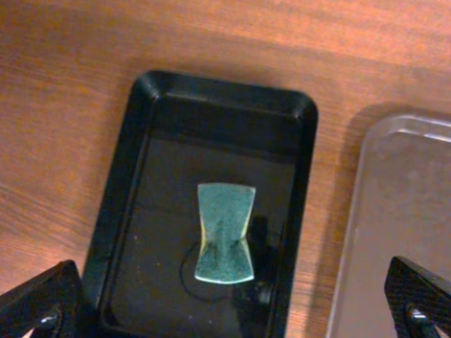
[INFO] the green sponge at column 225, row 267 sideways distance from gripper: 0.8 cm to the left
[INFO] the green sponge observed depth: 28.5 cm
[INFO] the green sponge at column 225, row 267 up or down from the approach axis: down
